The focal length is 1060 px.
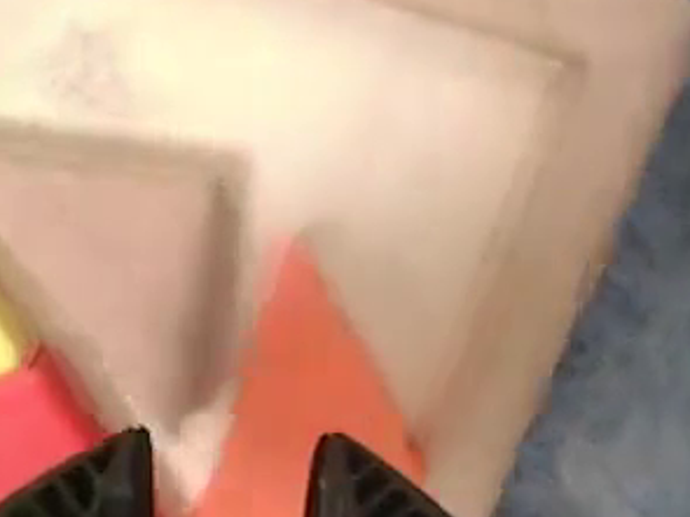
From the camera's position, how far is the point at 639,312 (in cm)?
14.2

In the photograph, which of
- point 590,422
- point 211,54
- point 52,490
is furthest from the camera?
point 590,422

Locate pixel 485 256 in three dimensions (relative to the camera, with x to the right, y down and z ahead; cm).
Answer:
(1.7, 0.0, 13.6)

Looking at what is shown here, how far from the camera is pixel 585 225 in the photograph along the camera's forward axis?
5.13 inches

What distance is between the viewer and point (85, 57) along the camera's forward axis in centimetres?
12.5

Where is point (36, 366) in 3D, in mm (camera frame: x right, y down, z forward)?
(-39, 14, 130)

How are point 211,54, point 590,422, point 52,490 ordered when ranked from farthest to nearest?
point 590,422
point 211,54
point 52,490

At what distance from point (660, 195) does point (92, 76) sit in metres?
0.07

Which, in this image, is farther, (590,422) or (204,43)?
(590,422)

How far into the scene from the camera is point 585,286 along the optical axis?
13.6 centimetres

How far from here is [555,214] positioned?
0.425ft

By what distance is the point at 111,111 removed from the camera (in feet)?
0.42

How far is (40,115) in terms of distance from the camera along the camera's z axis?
12.7cm

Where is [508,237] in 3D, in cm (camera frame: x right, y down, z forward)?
(2.0, -0.3, 13.4)

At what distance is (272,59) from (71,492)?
5.6cm

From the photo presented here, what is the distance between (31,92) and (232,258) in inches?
1.27

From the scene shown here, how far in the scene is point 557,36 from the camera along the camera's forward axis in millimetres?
126

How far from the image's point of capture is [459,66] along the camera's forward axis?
13.0cm

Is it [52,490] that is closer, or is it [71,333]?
[52,490]

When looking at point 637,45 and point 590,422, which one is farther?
point 590,422

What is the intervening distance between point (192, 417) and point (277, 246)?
0.085ft

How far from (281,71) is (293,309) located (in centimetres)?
2.9
